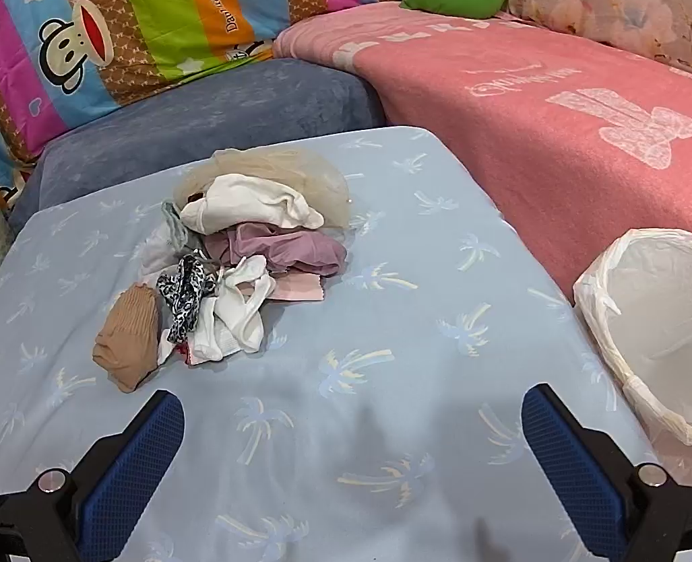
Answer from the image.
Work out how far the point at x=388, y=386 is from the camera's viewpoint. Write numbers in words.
Twenty-eight centimetres
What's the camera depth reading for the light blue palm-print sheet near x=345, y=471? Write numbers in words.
Twenty-four centimetres
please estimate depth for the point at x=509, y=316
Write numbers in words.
Thirty-one centimetres
